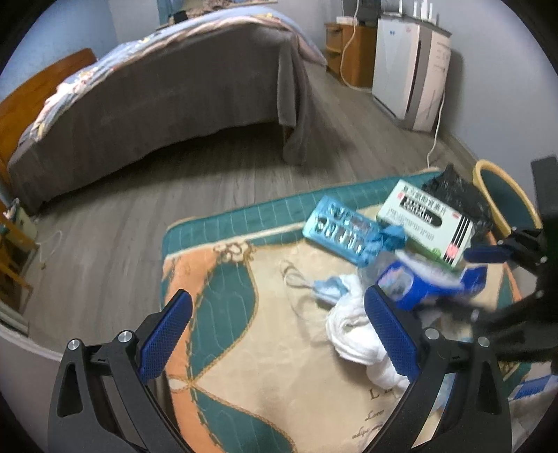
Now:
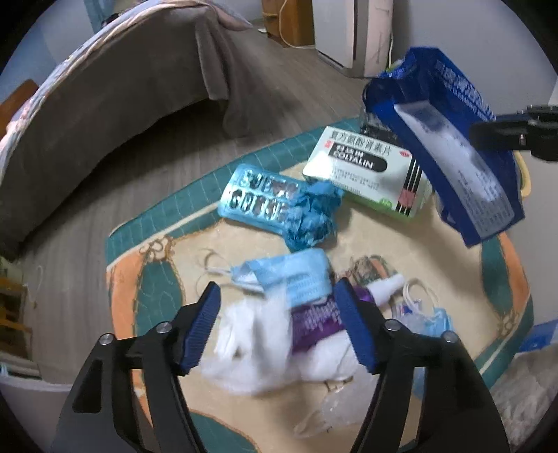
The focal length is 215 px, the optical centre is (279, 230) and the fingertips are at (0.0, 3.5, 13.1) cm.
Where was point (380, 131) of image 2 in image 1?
[437, 192]
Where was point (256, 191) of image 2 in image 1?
[338, 222]
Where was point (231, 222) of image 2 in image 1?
[311, 243]
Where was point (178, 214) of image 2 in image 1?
[261, 225]
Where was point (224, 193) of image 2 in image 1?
[310, 217]
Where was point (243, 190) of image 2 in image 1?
[327, 219]
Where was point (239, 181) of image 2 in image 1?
[325, 210]
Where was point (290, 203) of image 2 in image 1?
[366, 238]
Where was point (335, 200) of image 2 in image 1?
[402, 242]
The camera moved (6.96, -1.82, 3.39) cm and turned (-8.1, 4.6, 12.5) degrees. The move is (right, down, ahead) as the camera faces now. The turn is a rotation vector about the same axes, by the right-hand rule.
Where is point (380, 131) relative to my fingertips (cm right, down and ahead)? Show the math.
Same point in image 1: (437, 192)
Lens distortion: too large to triangulate
Depth: about 21.8 cm
Right of the camera: about 12.2 cm
Down from the camera: about -11.8 cm
From the fingertips = (right, down, depth) - fingertips = (12.2, -11.8, 21.8) - (0.0, 3.5, 13.1) = (12.2, -15.3, 8.7) cm
Would the fingertips close on that exact spot? no
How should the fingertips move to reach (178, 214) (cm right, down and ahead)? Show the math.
Same point in image 1: (261, 225)
Lens distortion: too large to triangulate
Depth: about 23.3 cm
Right of the camera: about -11.9 cm
Down from the camera: about -1.9 cm
From the fingertips = (right, down, depth) - fingertips = (-11.9, -1.9, 23.3) - (0.0, 3.5, 13.1) = (-11.9, -5.4, 10.2) cm
Would the fingertips close on that exact spot? no
